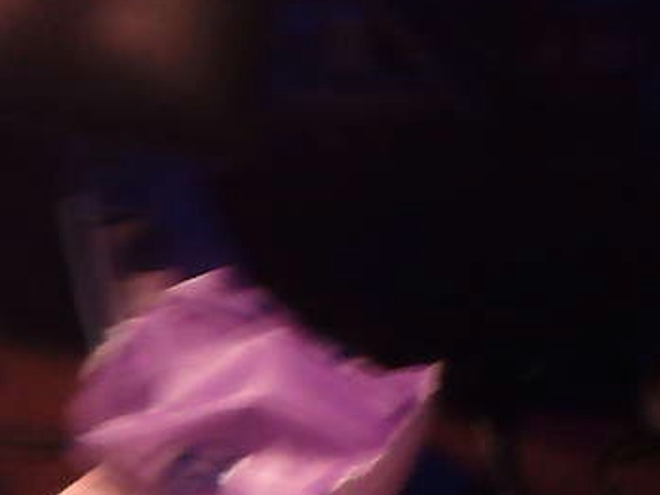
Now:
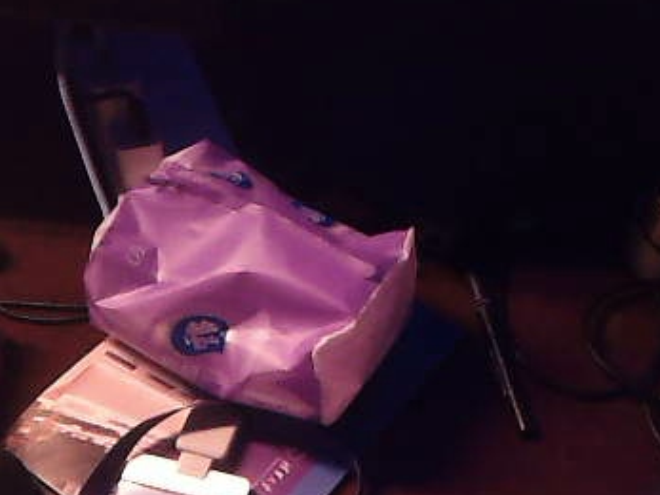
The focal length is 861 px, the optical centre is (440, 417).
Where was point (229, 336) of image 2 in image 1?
[230, 474]
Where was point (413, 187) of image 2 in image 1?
[416, 330]
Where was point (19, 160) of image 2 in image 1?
[3, 286]
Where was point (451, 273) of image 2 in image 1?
[460, 419]
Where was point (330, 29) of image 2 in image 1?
[331, 177]
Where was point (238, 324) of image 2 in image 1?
[242, 462]
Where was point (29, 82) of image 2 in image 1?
[20, 210]
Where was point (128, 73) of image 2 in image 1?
[133, 202]
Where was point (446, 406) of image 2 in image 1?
out of view
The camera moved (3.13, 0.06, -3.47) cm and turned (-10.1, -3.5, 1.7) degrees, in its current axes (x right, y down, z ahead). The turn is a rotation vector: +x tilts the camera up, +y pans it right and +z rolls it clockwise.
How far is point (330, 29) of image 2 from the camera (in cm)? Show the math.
In image 1: (331, 177)
Lens distortion: small
With the camera's turn undone = (331, 177) rotated by (10.1, 3.5, -1.7) degrees = (369, 8)
Disparity in x = 369 − 330 = 39 px
Pixels from centre = 369 − 440 = -71 px
Depth = (focal length × move right − pixels from centre × move ahead) / disparity = (861 × 3.13 − (-71) × (-3.47)) / 39 = (2694.93 − 246.37) / 39 = 2448.56 / 39 = 62.8 cm
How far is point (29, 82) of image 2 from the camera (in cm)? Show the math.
In image 1: (20, 210)
Lens distortion: small
With the camera's turn undone = (20, 210) rotated by (10.1, 3.5, -1.7) degrees = (53, 62)
Disparity in x = 53 − 29 = 24 px
Pixels from centre = 53 − 440 = -387 px
Depth = (focal length × move right − pixels from centre × move ahead) / disparity = (861 × 3.13 − (-387) × (-3.47)) / 24 = (2694.93 − 1342.89) / 24 = 1352.04 / 24 = 56.3 cm
